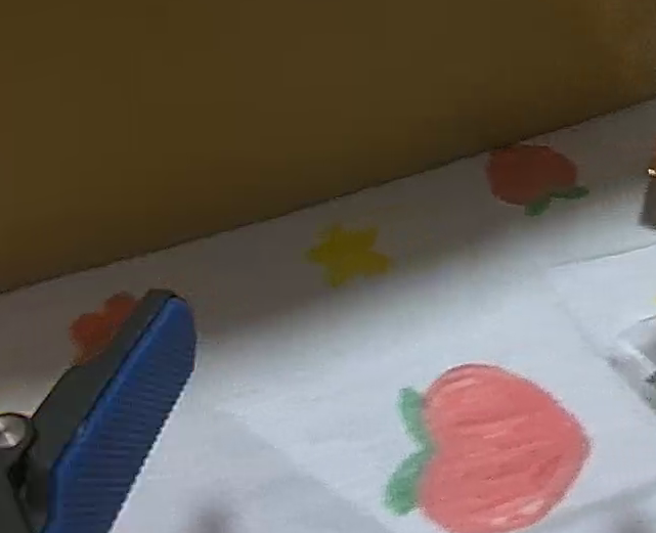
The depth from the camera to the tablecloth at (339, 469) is 15.6 cm.
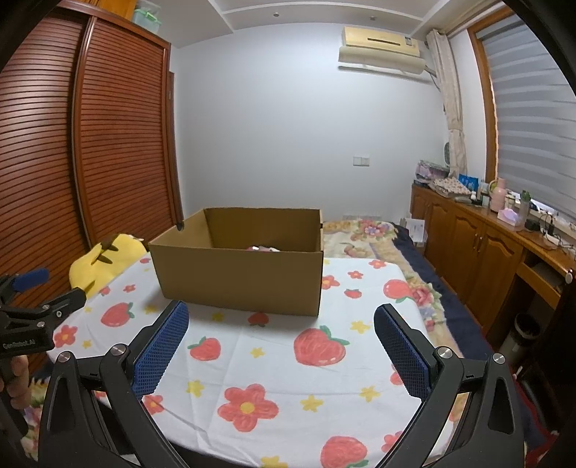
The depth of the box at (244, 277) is 33.9 cm.
